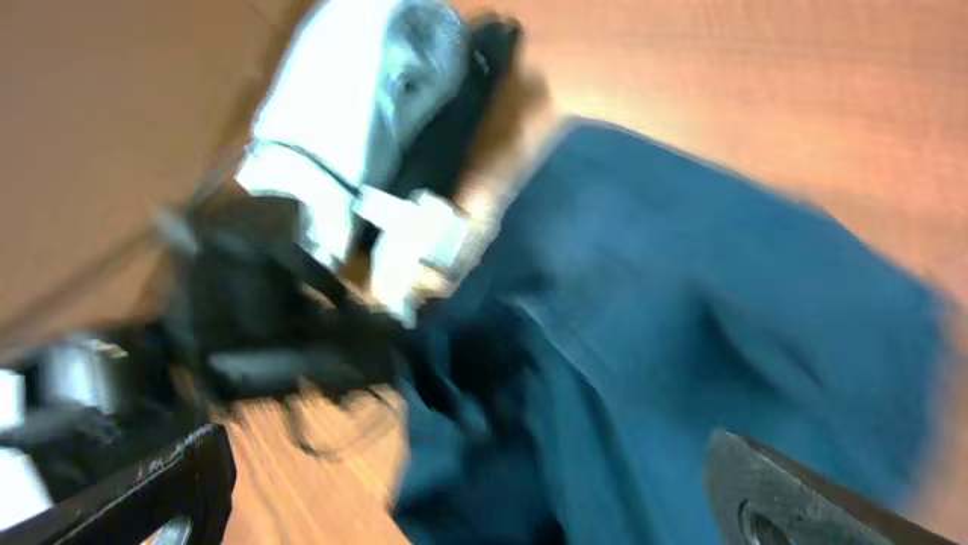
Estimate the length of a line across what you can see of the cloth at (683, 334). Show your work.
Physical size ≈ 27.9 cm
Opposite edges: (415, 332), (941, 337)
Size in pixels = sqrt((941 - 415)^2 + (337 - 332)^2) = 526 px
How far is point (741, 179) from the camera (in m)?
0.325
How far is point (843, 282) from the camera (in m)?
0.270
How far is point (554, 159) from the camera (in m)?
0.388
